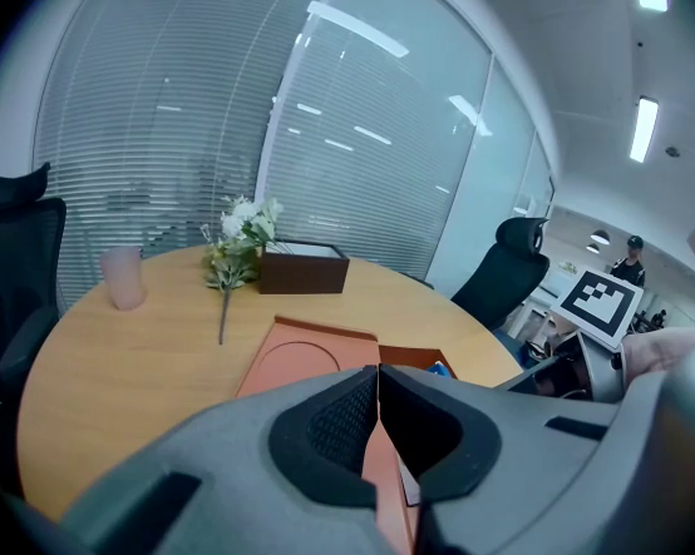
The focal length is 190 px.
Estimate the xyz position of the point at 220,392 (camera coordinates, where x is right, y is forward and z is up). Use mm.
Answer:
(-158, 193, -140)

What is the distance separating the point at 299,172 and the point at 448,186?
874 millimetres

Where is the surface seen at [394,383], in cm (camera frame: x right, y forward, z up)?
(2.3, 8.8, -5.5)

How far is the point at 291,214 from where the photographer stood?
2.431 feet

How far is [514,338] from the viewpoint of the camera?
3.460 ft

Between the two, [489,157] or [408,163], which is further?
[489,157]

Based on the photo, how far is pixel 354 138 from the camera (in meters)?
0.684

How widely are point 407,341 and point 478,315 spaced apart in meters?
0.483

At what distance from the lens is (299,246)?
0.483m

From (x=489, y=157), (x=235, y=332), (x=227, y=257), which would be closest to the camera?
(x=235, y=332)

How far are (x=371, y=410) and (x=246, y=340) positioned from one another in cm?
25.9

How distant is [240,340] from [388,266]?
913mm

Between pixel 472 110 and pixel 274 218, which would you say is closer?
pixel 274 218

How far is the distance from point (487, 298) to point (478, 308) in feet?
0.182

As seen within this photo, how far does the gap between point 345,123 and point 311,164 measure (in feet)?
0.734

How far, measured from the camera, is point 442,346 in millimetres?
365

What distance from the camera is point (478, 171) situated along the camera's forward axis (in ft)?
3.373

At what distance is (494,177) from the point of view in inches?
44.64

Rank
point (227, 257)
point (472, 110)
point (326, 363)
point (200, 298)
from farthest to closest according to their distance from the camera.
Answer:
point (472, 110), point (227, 257), point (200, 298), point (326, 363)

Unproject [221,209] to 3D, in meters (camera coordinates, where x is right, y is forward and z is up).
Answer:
(-0.468, 0.621, 0.244)

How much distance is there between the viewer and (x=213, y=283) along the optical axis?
1.243 ft

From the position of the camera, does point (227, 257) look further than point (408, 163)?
No

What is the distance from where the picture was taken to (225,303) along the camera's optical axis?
334 millimetres
